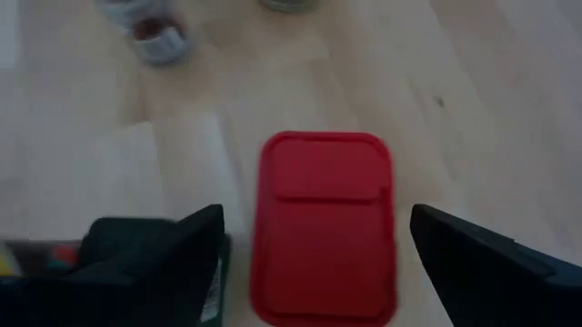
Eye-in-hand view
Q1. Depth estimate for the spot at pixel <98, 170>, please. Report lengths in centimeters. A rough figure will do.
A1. 19 cm.

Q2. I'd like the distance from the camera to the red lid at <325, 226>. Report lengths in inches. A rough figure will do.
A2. 4 in.

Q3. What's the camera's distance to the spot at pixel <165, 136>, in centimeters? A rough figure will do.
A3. 19 cm.

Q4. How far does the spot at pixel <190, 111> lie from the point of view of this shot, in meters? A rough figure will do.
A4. 0.20 m.

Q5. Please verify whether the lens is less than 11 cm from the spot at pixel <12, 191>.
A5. No.

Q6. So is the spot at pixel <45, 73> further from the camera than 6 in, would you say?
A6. Yes.

